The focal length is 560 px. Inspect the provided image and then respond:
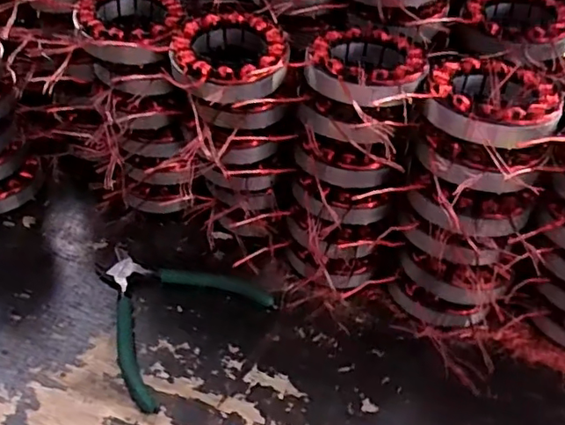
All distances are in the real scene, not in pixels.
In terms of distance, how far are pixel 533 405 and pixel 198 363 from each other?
24.4 centimetres

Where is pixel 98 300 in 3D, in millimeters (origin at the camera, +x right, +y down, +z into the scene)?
(-152, 73, 457)

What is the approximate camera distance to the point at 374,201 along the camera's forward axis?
1.433 feet

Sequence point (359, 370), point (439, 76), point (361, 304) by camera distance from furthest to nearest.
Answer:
1. point (361, 304)
2. point (359, 370)
3. point (439, 76)

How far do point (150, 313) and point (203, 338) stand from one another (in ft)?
0.157

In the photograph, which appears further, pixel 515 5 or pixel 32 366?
pixel 515 5

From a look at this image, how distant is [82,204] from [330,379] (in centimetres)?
28.6

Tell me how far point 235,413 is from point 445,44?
35.6 centimetres

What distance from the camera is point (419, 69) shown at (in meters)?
0.388

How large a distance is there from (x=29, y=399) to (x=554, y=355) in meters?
0.394

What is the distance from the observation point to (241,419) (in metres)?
0.394

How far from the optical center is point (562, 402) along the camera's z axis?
16.59 inches

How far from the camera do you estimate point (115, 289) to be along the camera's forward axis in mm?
462

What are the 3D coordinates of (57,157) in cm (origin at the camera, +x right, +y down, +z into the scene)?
(-22.8, -5.5, 55.3)

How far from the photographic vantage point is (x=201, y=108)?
1.322 feet

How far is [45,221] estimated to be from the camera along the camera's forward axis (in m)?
0.517

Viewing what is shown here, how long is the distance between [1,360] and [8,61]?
23.6 cm

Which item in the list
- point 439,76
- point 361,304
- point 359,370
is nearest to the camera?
point 439,76

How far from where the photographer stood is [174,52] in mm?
397

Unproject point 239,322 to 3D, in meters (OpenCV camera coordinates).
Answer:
(-0.035, 0.088, 0.453)

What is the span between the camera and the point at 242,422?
15.47 inches

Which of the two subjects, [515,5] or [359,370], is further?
[515,5]

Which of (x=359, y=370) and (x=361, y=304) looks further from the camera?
(x=361, y=304)
